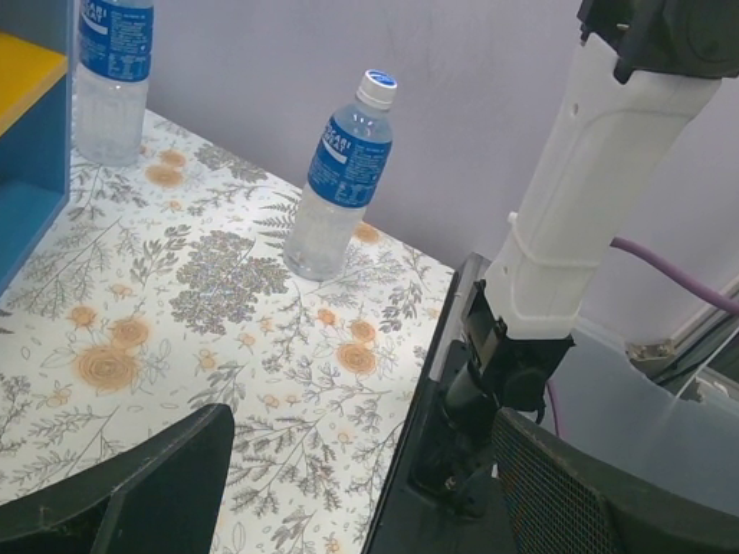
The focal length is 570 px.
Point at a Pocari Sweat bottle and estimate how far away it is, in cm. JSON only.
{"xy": [348, 164], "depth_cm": 50.4}
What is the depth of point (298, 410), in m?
0.474
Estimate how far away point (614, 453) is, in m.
0.591
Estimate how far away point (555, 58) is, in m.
0.585
